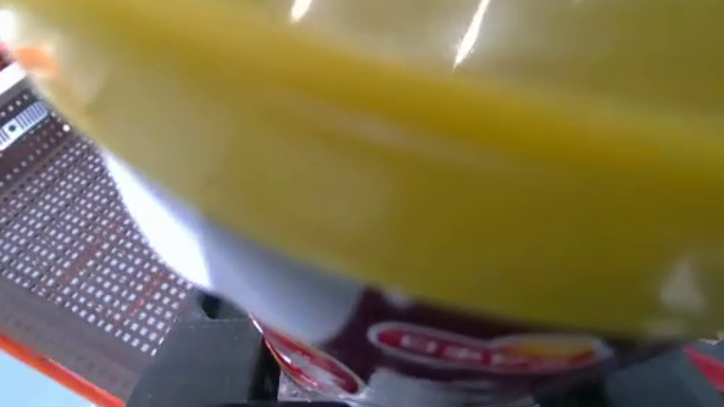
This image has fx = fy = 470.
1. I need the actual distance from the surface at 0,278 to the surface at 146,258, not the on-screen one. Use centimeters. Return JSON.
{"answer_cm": 13.7}
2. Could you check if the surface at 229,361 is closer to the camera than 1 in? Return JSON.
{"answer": false}
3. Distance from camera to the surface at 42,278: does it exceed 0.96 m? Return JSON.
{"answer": false}
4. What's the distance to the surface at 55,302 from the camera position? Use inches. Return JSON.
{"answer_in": 17.3}
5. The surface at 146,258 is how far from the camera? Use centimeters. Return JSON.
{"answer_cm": 47.7}
